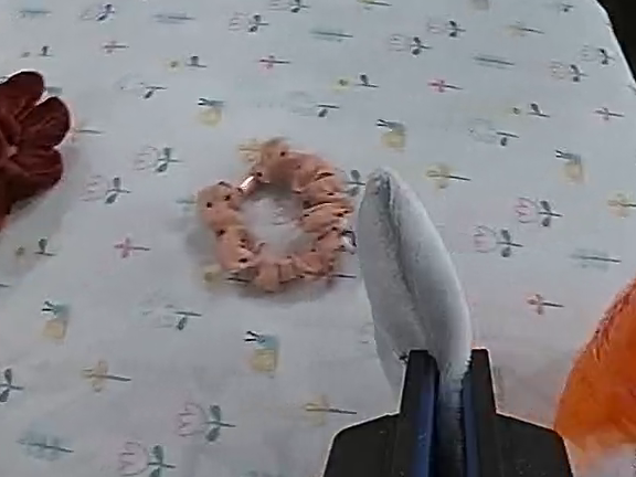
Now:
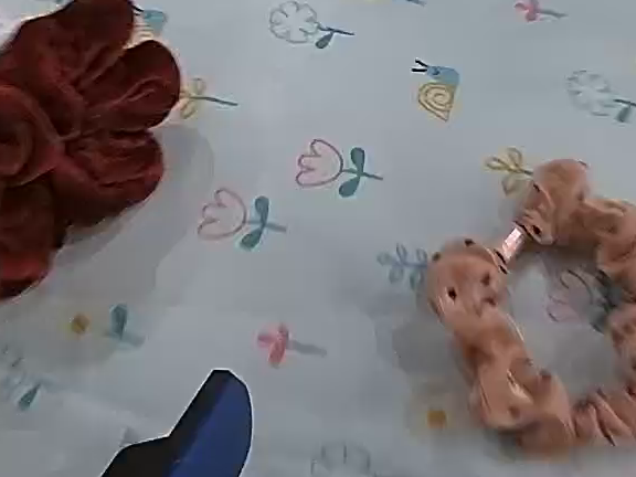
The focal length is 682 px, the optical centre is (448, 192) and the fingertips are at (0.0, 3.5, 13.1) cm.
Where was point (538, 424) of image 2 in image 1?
[258, 267]
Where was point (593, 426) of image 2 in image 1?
[290, 269]
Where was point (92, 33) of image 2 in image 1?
[23, 92]
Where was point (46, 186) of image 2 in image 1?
[2, 175]
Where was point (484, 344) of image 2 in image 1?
[224, 227]
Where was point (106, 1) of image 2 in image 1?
[29, 77]
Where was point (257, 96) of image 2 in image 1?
[112, 126]
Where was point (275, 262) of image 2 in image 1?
[123, 208]
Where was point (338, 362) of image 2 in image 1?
[156, 254]
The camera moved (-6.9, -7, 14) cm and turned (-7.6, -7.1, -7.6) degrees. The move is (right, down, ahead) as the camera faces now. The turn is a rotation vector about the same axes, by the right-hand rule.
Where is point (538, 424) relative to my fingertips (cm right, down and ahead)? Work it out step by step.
Same point in image 1: (258, 267)
Lens distortion: small
Without the rotation = (258, 267) rotated by (7.6, 7.1, 7.6) degrees = (345, 156)
Shift in y = 156 − 424 = -268 px
Pixels from centre = 156 − 192 = -36 px
Depth = (focal length × move down − pixels from centre × move ahead) ÷ shift = (682 × (-7) − (-36) × 14) ÷ (-268) = (-4774 − (-504)) ÷ (-268) = -4270 ÷ (-268) = 15.9 cm
Right of the camera ≈ 2.2 cm
Down from the camera ≈ 5.7 cm
Offset = (right, down, depth) − fingertips = (2.2, 5.7, 15.9) − (0.0, 3.5, 13.1) = (2.2, 2.2, 2.8) cm
Between the fingers? no
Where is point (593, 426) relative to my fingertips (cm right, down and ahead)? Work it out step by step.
Same point in image 1: (290, 269)
Lens distortion: large, but it has little effect on this depth
Without the rotation = (290, 269) rotated by (7.6, 7.1, 7.6) degrees = (375, 162)
Shift in y = 162 − 426 = -264 px
Pixels from centre = 162 − 192 = -30 px
Depth = (focal length × move down − pixels from centre × move ahead) ÷ shift = (682 × (-7) − (-30) × 14) ÷ (-264) = (-4774 − (-420)) ÷ (-264) = -4354 ÷ (-264) = 16.5 cm
Right of the camera ≈ 3.7 cm
Down from the camera ≈ 6.0 cm
Offset = (right, down, depth) − fingertips = (3.7, 6.0, 16.5) − (0.0, 3.5, 13.1) = (3.7, 2.5, 3.4) cm
Between the fingers? no
